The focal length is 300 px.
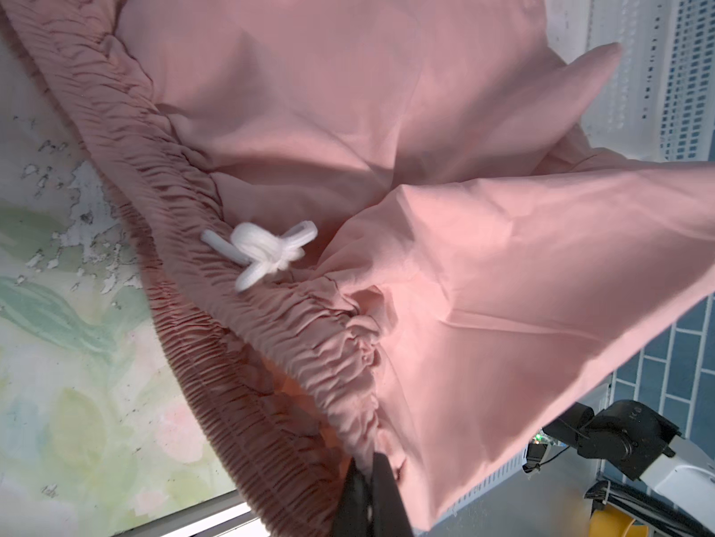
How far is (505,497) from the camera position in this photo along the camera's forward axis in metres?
0.463

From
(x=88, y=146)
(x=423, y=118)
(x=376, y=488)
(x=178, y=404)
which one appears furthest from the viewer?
(x=423, y=118)

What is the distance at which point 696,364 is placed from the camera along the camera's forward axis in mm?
552

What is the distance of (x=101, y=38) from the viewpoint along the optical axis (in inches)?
6.85

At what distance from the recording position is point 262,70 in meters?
0.202

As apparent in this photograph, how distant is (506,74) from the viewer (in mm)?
317

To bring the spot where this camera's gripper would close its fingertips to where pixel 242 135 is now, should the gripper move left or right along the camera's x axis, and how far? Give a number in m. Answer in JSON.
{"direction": "left", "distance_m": 0.071}

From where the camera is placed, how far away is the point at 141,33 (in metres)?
0.178

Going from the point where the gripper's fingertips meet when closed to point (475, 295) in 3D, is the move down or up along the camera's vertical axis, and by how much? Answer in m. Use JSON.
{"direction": "up", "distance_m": 0.039}

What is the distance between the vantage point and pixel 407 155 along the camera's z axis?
0.864 feet

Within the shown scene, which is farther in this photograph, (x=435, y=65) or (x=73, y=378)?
(x=435, y=65)

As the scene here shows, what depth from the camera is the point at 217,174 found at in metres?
0.184

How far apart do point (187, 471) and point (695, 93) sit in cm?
83.3

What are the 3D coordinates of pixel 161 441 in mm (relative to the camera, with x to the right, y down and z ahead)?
(-137, 113, 207)

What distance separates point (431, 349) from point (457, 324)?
2.7cm

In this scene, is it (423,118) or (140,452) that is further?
(423,118)

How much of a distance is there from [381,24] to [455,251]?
17.8 centimetres

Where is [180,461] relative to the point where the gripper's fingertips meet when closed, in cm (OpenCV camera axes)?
(-13.1, 7.3, 12.4)

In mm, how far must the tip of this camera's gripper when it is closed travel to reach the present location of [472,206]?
148

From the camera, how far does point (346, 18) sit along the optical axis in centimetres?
23.3

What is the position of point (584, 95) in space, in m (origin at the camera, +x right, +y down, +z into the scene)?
(0.200, -0.141, 0.270)

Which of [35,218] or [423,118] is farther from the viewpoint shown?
[423,118]

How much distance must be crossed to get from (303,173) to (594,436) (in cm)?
47.2

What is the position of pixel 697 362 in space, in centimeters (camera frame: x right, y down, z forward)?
(66.2, 17.0, 55.1)

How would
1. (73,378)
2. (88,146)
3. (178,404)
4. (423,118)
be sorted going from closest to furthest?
(88,146) → (73,378) → (178,404) → (423,118)

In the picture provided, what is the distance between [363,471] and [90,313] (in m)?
0.194

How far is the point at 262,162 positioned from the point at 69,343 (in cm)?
15.0
